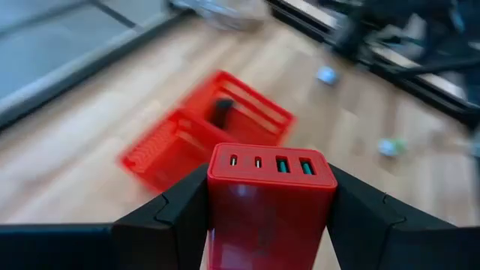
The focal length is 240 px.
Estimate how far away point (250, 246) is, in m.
0.09
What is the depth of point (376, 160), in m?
0.48
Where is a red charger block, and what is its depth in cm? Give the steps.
Location: (272, 183)
Opposite edges: (210, 206), (329, 206)
Size in the image = 329 − 210 = 119 px
Actual size ≈ 4.2 cm
Depth = focal length × actual size ÷ size in the image = 240 × 4.2 ÷ 119 = 8.5 cm
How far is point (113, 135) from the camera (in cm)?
36.7
